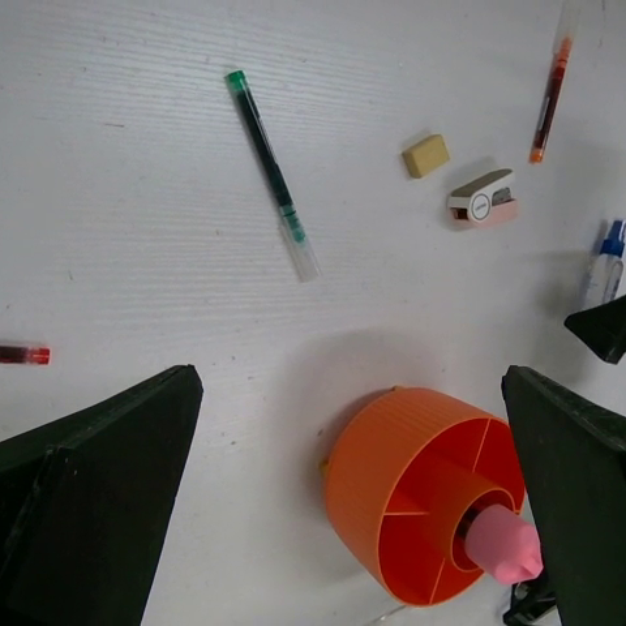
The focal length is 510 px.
- the pinkish eraser at (502,544) width (real): 5.0 centimeters
- depth at the pinkish eraser at (502,544): 31.8 centimeters
- depth of the red pen at (566,31): 46.5 centimeters
- depth at the blue-capped bottle at (607,268): 55.0 centimeters
